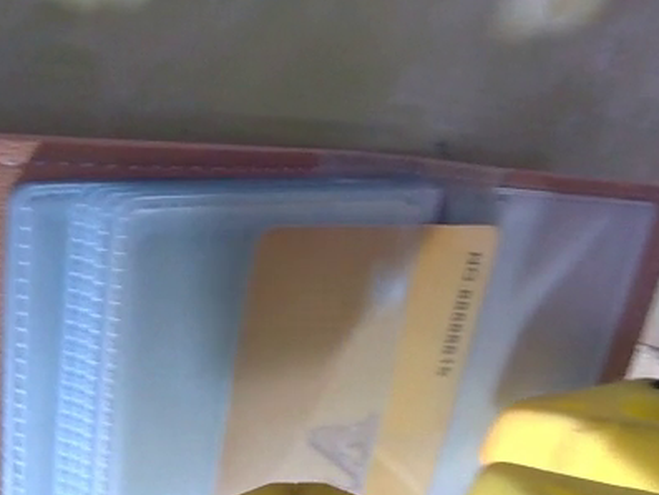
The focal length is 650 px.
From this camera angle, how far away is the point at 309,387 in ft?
0.34

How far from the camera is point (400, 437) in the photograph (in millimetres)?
124

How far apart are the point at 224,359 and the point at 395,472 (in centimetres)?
5.4

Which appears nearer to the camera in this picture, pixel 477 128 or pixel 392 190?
pixel 392 190

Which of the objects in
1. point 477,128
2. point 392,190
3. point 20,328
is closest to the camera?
point 20,328

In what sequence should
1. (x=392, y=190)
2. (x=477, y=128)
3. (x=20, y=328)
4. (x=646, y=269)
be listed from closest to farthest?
1. (x=20, y=328)
2. (x=392, y=190)
3. (x=477, y=128)
4. (x=646, y=269)

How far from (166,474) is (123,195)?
40 mm

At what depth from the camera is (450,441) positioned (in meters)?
0.14

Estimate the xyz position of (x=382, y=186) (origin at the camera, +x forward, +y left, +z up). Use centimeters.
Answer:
(10.3, -0.8, 0.9)

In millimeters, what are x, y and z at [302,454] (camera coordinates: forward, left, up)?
(107, 4, -34)

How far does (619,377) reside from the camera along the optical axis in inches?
6.62

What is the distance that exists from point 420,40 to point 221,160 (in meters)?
0.04

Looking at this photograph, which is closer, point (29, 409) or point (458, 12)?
point (29, 409)

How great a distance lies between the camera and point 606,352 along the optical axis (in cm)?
16.3

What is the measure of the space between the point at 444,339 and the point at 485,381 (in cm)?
2.2

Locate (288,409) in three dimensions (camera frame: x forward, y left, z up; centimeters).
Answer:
(10.1, 0.7, -2.5)

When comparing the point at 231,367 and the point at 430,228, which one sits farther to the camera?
the point at 430,228

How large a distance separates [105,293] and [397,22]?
65 millimetres

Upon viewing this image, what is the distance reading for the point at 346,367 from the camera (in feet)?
0.35

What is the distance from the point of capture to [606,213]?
14.8 centimetres

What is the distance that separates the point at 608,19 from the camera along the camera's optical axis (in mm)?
146

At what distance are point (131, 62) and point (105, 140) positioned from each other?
0.037 ft

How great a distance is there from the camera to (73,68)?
78 mm
